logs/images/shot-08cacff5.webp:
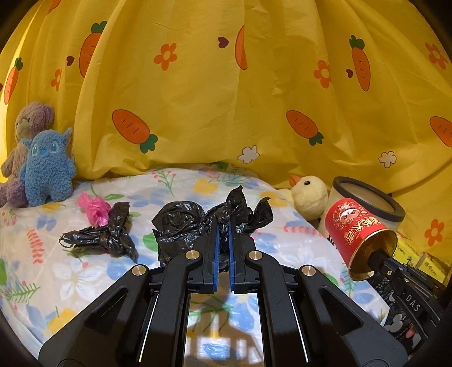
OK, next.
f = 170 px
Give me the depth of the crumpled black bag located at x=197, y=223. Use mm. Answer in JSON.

{"answer_mm": 148}

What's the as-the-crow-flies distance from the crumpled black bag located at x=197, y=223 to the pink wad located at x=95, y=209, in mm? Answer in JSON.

{"answer_mm": 241}

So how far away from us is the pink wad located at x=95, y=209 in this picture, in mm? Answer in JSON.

{"answer_mm": 253}

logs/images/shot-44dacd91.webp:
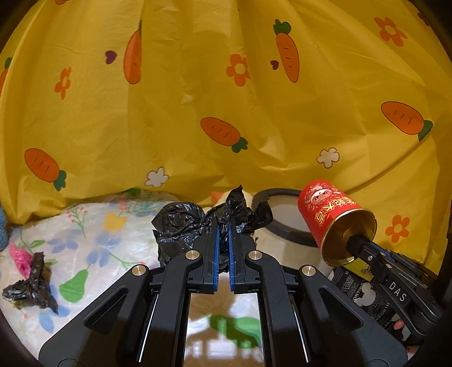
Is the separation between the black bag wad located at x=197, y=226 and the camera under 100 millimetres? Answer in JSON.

{"answer": false}

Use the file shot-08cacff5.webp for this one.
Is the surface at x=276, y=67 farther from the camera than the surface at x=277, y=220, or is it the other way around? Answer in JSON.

{"answer": "surface at x=276, y=67"}

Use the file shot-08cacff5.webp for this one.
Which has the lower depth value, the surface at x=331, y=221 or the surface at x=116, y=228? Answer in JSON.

{"answer": "surface at x=331, y=221"}

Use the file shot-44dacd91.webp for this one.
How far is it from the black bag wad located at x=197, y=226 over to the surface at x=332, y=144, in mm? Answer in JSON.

{"answer_mm": 431}

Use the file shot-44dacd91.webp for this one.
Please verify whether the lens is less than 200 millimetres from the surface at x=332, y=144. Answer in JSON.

{"answer": false}

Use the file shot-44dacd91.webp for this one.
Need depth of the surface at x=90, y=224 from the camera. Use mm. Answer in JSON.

{"answer_mm": 318}

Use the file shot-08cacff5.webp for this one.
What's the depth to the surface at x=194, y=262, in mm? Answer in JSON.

{"answer_mm": 68}

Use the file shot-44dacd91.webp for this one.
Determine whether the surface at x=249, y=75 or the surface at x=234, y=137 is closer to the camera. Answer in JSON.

{"answer": "surface at x=249, y=75"}

